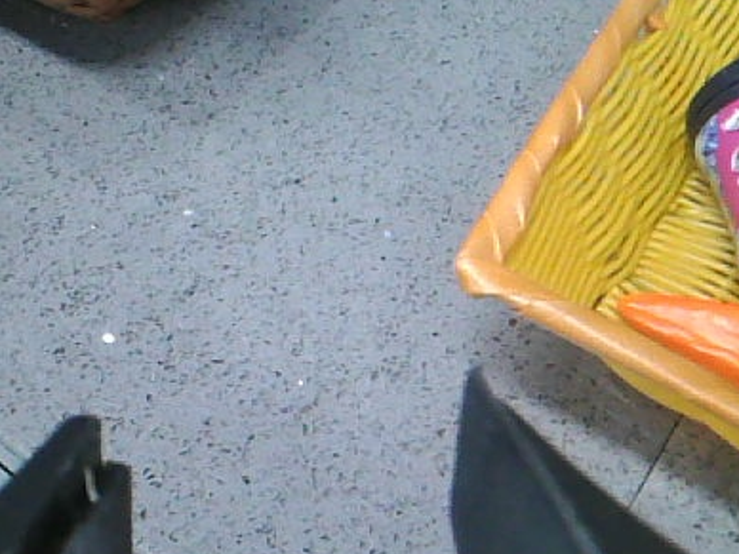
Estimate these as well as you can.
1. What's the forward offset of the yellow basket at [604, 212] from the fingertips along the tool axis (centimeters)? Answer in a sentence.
That'd be 20.4 centimeters.
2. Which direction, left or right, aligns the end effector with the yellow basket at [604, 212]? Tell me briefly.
right
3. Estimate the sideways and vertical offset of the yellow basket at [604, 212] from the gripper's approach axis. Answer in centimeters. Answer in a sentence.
Shift 11.1 centimeters to the right and 3.9 centimeters down.
